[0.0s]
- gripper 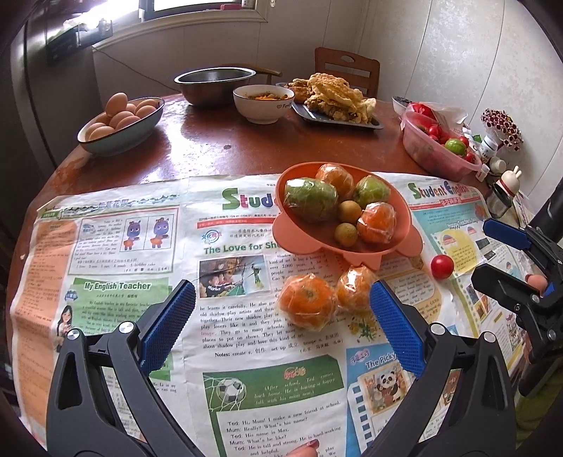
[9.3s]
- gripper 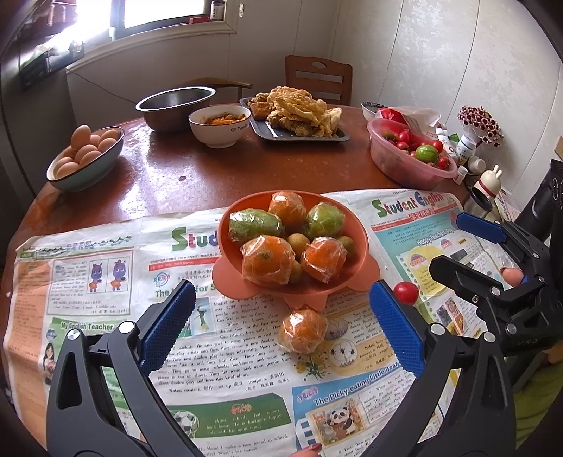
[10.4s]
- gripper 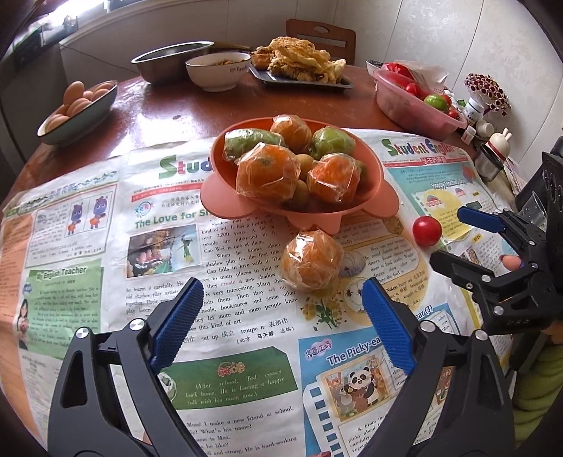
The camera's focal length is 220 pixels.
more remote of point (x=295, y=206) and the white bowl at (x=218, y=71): The white bowl at (x=218, y=71).
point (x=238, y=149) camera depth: 16.4 centimetres.
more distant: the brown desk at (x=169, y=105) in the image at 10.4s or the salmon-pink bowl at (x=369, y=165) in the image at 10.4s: The brown desk.
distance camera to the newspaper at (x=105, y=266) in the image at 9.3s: 18.2 centimetres.
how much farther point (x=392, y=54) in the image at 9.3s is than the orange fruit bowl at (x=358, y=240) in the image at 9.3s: 46.7 centimetres.
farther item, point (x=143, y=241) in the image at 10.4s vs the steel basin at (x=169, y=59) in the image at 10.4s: The steel basin at (x=169, y=59) in the image at 10.4s.
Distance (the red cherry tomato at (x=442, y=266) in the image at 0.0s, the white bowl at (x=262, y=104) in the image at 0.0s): 34.6 centimetres.
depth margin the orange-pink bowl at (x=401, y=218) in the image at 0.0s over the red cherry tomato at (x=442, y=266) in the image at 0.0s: 3.7 centimetres.
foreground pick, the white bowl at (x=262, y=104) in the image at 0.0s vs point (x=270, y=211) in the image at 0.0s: Point (x=270, y=211) in the image at 0.0s.
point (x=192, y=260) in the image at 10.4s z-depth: 14.1 centimetres.
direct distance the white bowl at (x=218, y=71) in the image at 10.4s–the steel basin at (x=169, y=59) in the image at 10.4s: 13.3 centimetres.
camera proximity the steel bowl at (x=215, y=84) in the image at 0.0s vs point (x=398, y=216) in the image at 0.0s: Point (x=398, y=216) in the image at 0.0s.
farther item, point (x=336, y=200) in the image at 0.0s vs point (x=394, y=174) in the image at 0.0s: Point (x=394, y=174) in the image at 0.0s.
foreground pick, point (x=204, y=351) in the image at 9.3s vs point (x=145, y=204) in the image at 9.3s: Point (x=204, y=351) in the image at 9.3s.
